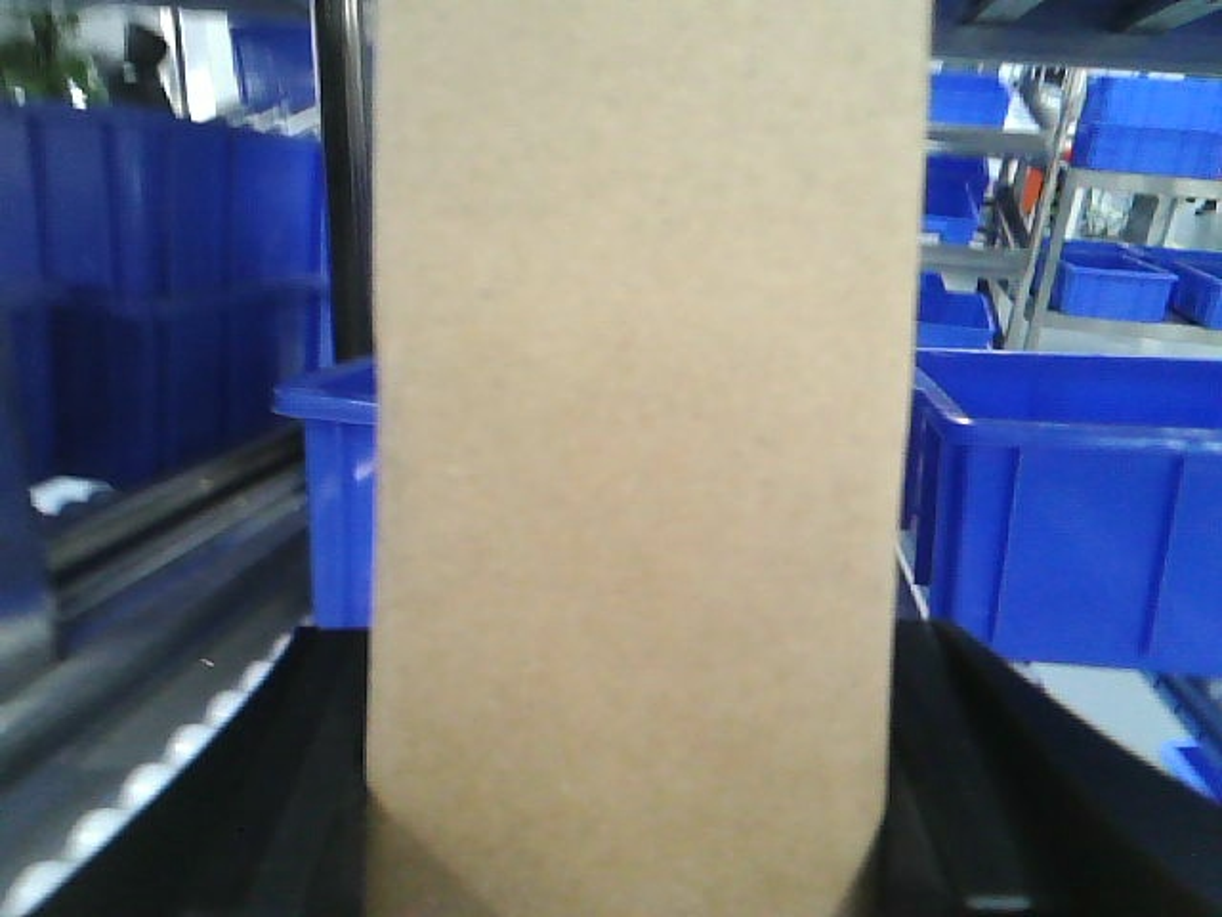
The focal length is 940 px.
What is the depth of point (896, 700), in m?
0.09
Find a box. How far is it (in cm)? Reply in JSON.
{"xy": [632, 438], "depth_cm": 8.2}
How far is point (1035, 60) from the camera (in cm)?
92.2
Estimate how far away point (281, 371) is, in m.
0.98
